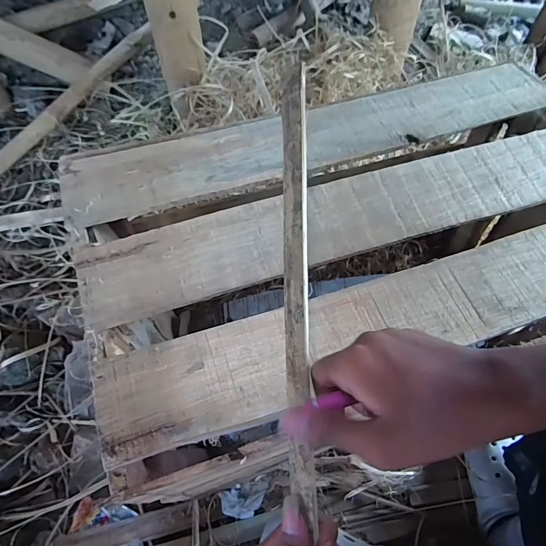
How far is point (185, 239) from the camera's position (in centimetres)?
39.8

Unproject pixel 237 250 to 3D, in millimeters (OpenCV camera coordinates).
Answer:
(-32, -18, 389)

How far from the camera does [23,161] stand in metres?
0.909

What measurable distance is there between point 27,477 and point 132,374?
1.539 feet

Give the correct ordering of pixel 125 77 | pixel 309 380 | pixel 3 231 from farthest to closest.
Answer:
pixel 125 77, pixel 3 231, pixel 309 380

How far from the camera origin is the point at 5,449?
63.0 centimetres

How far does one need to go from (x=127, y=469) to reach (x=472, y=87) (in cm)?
56.6

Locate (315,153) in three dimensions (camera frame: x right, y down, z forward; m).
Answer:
(0.050, -0.129, 0.451)

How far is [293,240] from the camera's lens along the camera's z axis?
0.301 metres

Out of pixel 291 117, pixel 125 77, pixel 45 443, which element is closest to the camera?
pixel 291 117

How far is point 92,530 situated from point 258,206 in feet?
1.800

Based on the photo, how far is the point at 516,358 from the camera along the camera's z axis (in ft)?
0.682

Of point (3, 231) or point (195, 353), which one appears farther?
point (3, 231)

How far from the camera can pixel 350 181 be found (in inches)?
16.59

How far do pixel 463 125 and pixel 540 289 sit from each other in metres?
0.220

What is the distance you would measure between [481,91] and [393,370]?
0.432 meters

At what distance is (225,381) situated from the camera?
1.057 ft

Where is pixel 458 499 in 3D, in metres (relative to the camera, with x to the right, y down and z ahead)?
(0.295, 0.361, 0.544)

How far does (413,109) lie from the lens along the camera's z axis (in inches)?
18.83

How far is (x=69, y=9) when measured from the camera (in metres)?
1.051

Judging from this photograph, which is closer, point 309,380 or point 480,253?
point 309,380

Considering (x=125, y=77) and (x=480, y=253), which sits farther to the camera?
(x=125, y=77)

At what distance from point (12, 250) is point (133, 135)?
35.9cm
